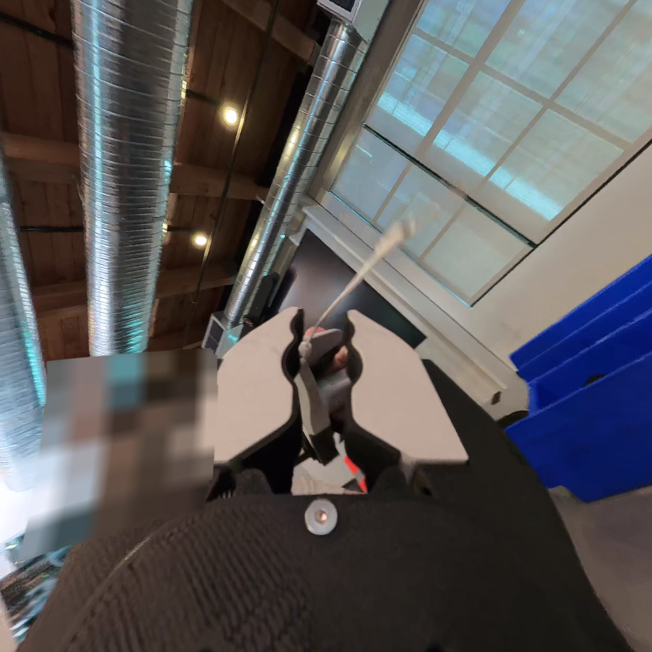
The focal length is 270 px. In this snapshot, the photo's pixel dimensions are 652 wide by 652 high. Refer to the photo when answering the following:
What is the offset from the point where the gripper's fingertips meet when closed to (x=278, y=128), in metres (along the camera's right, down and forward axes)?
(-0.493, -2.037, 2.691)

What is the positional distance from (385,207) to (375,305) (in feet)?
5.88

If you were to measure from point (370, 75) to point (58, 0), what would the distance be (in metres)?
2.23

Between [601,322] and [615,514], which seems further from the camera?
[601,322]

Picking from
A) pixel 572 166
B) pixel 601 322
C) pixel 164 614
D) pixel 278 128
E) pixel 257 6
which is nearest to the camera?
pixel 164 614

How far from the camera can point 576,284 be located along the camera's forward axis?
85.13 inches

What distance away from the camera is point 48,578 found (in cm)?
363.7

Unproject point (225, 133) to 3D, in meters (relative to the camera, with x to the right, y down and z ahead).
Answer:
(-0.935, -1.796, 2.549)

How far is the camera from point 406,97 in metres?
2.52

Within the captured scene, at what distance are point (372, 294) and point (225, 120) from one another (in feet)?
7.33

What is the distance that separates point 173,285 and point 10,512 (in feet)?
9.92

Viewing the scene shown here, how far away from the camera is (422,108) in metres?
2.48

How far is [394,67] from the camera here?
2505 mm

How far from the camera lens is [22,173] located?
5.319 ft

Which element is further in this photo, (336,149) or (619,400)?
(336,149)

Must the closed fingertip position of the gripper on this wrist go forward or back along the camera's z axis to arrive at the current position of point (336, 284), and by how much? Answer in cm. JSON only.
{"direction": "forward", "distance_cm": 153.7}

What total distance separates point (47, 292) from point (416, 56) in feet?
12.48

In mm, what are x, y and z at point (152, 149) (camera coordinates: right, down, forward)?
(-995, -1013, 1567)

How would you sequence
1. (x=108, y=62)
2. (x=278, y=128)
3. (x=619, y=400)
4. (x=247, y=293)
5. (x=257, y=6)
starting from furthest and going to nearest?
(x=247, y=293), (x=278, y=128), (x=257, y=6), (x=108, y=62), (x=619, y=400)

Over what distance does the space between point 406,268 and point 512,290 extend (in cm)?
97.9

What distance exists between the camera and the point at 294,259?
5.918 feet

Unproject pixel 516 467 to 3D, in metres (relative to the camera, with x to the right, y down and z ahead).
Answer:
(0.043, 0.032, 0.062)

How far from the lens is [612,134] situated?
1893 mm

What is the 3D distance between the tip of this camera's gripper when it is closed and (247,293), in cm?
345.5

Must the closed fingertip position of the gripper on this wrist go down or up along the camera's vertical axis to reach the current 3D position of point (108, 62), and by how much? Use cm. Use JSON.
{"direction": "up", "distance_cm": 118.6}

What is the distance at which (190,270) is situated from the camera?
339.5 cm

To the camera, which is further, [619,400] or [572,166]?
[572,166]
